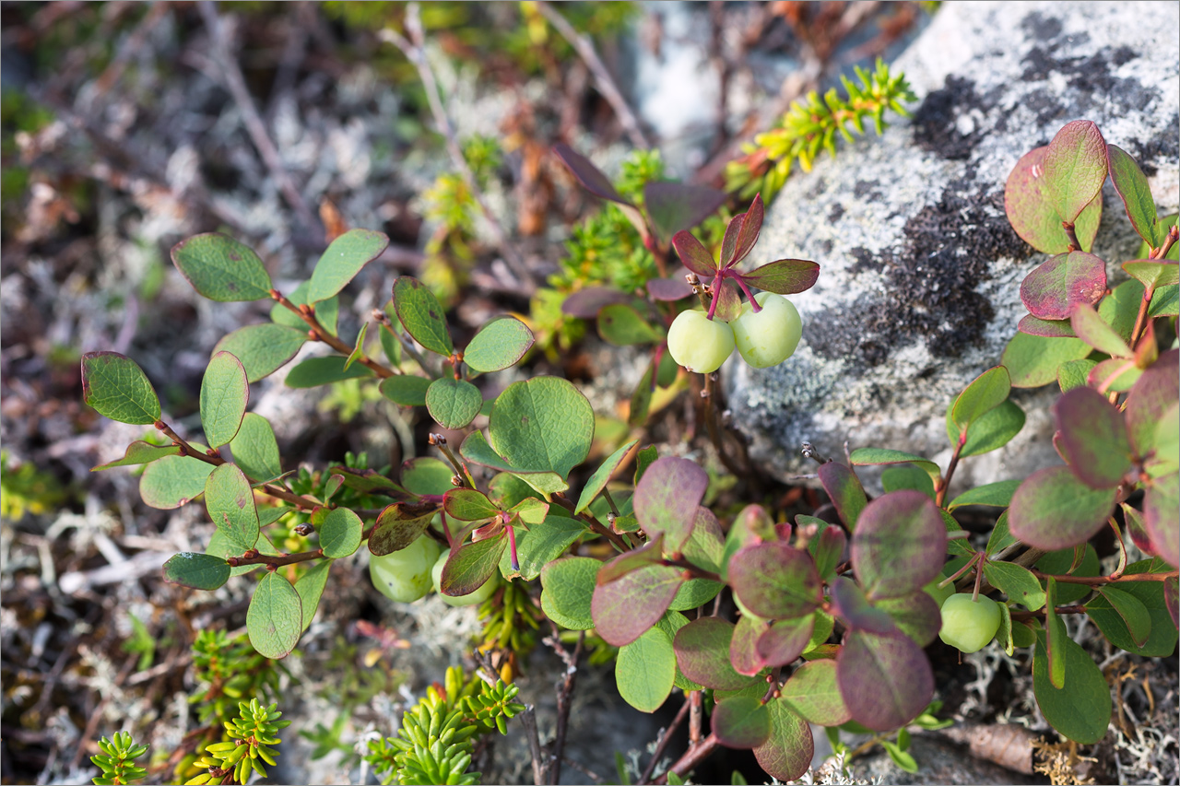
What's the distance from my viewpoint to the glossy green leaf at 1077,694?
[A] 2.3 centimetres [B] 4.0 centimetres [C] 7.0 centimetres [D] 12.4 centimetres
[D]
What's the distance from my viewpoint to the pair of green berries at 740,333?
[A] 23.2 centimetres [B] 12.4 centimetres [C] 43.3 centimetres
[B]
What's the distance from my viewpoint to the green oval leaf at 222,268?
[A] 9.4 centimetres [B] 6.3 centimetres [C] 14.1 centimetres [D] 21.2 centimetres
[C]
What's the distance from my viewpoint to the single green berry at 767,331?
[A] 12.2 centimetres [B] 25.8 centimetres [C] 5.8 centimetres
[A]
